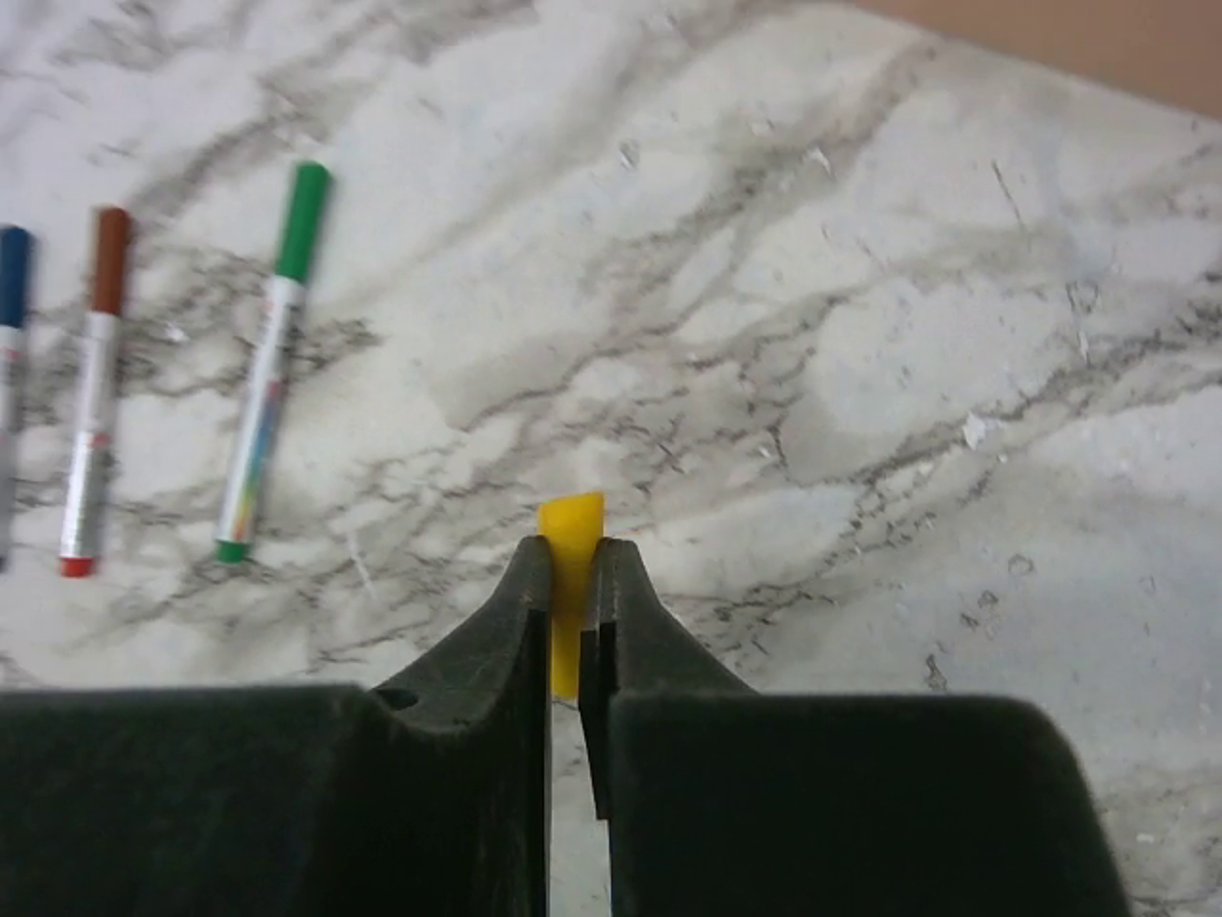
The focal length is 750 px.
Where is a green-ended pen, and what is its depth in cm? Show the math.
Location: (287, 291)
Edges: (228, 563), (314, 163)
Apparent size = √((314 - 228)² + (563 - 163)²) = 409 px
Actual size ≈ 14.2 cm
Depth = focal length · actual size / apparent size = 750 · 14.2 / 409 = 26.0 cm
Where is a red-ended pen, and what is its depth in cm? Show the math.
Location: (96, 402)
Edges: (76, 575), (117, 209)
Apparent size = √((117 - 76)² + (575 - 209)²) = 368 px
Actual size ≈ 14.1 cm
Depth = focal length · actual size / apparent size = 750 · 14.1 / 368 = 28.7 cm
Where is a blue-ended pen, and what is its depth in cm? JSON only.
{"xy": [14, 239], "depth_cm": 30.4}
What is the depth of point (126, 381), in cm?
28.9
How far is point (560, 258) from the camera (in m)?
0.240
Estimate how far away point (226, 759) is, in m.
0.032
